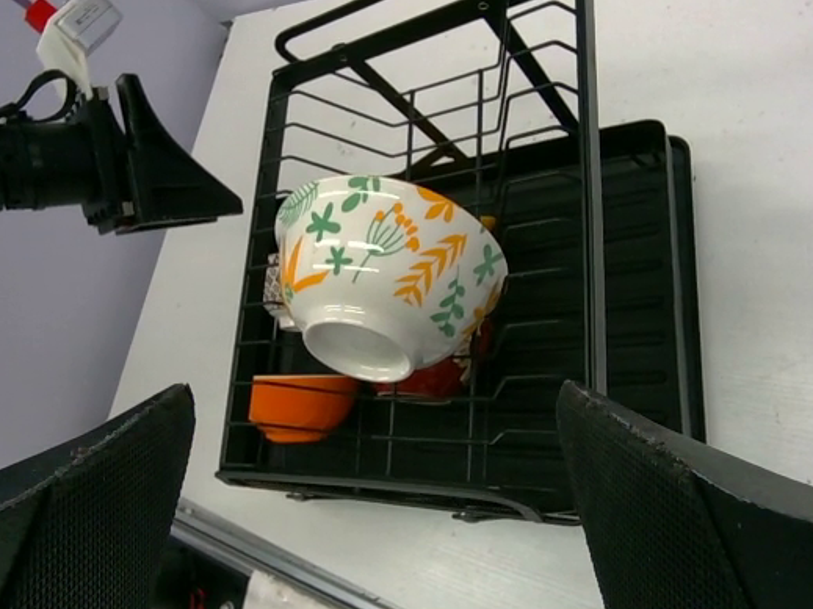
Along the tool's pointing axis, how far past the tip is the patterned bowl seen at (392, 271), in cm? 9.3 cm
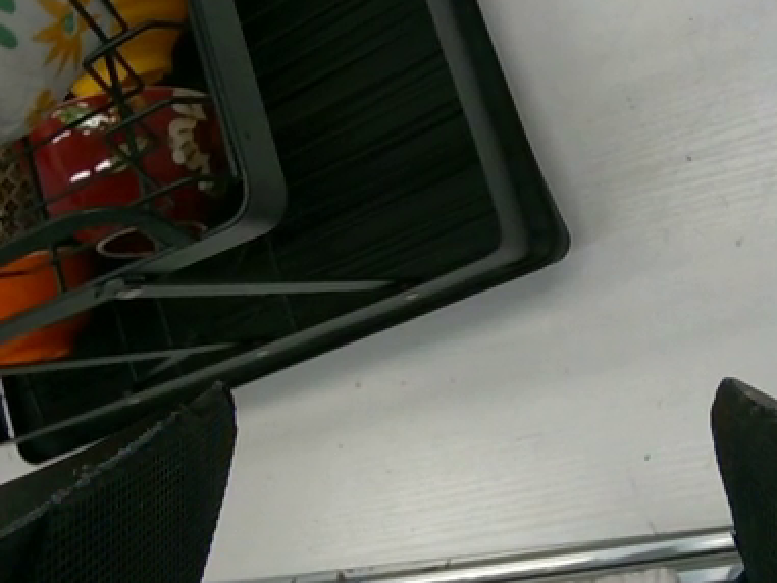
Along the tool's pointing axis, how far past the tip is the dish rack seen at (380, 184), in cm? 26.5 cm
